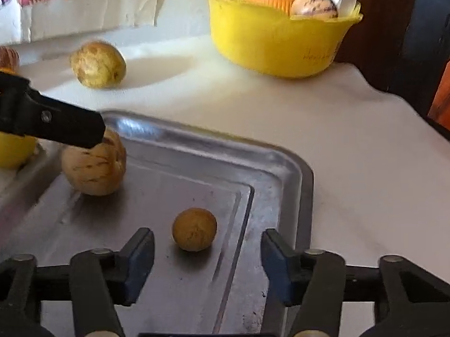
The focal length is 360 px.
[INFO] the small yellow fruit at [98, 65] - width (centimeters): 5.1
[INFO] closer to camera (the metal tray vs the small yellow fruit at [98, 65]): metal tray
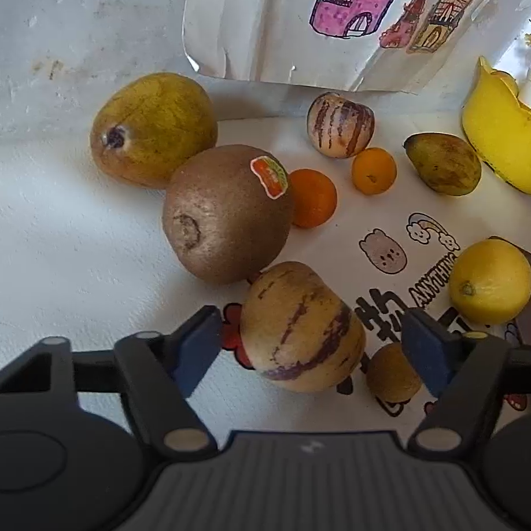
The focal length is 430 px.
[INFO] the brown kiwi at [229, 205] - width (centimeters): 5.4
[INFO] closer to camera (the brown kiwi at [229, 205] vs the yellow lemon at [493, 276]): brown kiwi
